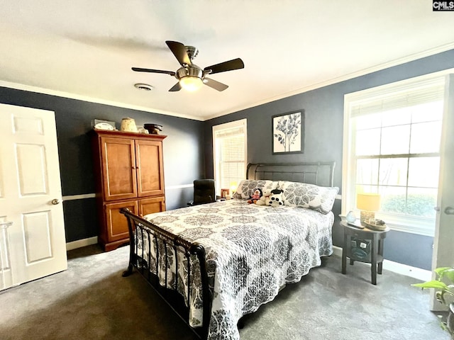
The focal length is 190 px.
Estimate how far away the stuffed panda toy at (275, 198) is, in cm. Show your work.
Edge pixels: (276, 188), (276, 206)
Actual span ~ 26.1 cm
Span in the image = 206 - 188 = 18 px
Depth = focal length * actual span / span in the image = 190 * 26.1 / 18 = 275.5 cm
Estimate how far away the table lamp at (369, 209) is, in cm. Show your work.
Edge pixels: (362, 192), (362, 222)
Actual span ~ 34.9 cm
Span in the image = 222 - 192 = 30 px
Depth = focal length * actual span / span in the image = 190 * 34.9 / 30 = 221.0 cm
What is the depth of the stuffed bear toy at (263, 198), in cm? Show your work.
Edge pixels: (266, 190), (266, 205)
Actual span ~ 23.6 cm
Span in the image = 205 - 190 = 15 px
Depth = focal length * actual span / span in the image = 190 * 23.6 / 15 = 298.9 cm
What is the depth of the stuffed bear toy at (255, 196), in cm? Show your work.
Edge pixels: (260, 188), (251, 204)
Actual span ~ 28.4 cm
Span in the image = sqrt((260 - 251)**2 + (204 - 188)**2) = 18 px
Depth = focal length * actual span / span in the image = 190 * 28.4 / 18 = 299.8 cm
